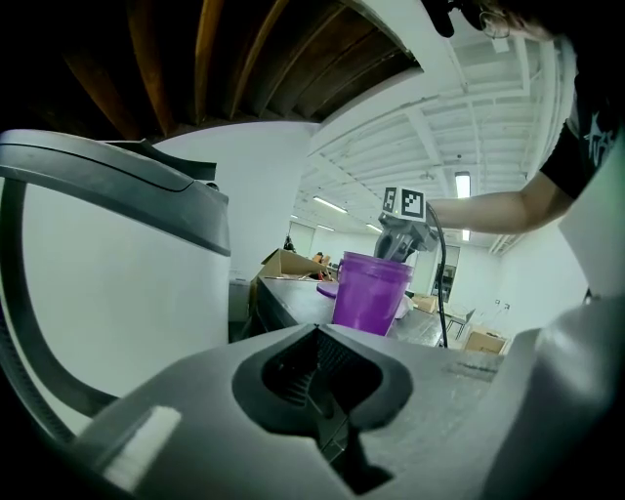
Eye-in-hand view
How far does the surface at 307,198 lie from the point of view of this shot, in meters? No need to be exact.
About 4.4 m from the camera.
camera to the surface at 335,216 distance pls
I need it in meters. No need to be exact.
Its depth is about 5.2 m.
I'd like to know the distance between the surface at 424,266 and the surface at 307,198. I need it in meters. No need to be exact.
They're about 5.1 m apart.
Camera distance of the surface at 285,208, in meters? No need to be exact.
That's 1.6 m.
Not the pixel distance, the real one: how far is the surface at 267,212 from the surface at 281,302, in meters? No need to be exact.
I get 1.3 m.
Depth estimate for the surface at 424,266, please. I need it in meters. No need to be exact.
Depth: 5.0 m.
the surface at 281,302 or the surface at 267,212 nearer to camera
Closer: the surface at 281,302
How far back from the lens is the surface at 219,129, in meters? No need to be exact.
Maybe 0.9 m.
